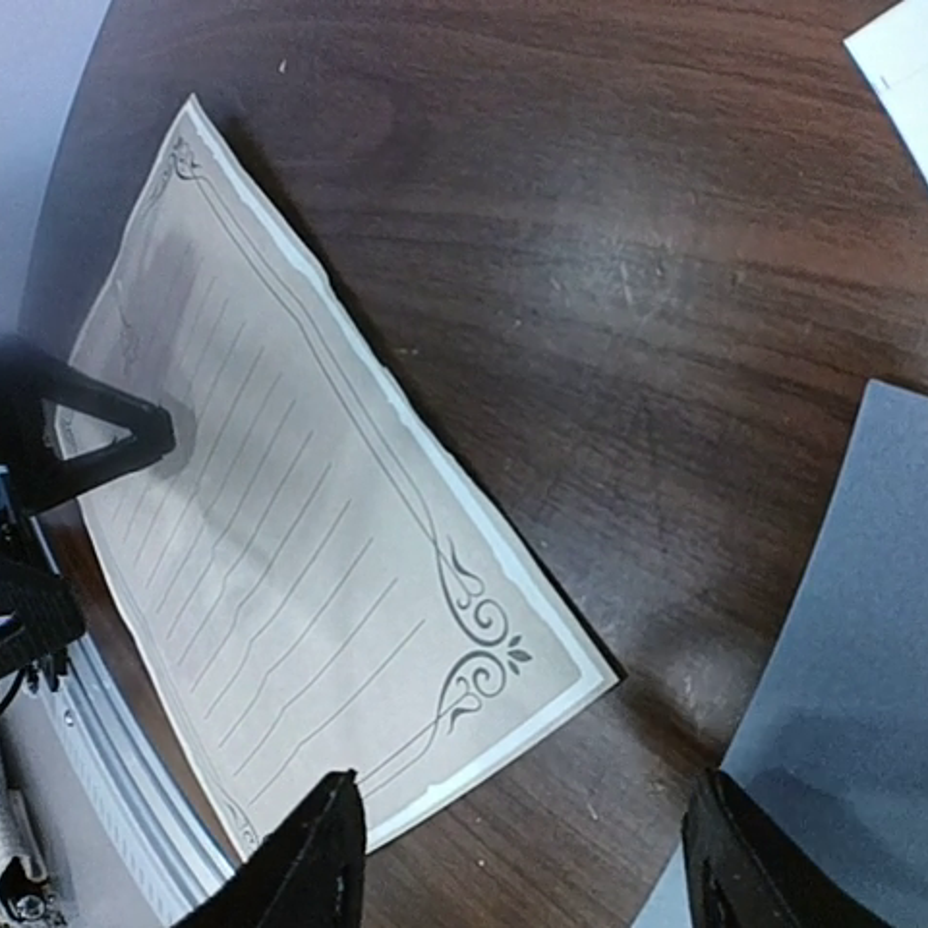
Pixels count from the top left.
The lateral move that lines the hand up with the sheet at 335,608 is 5 cm left.
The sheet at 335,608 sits 16 cm from the camera.
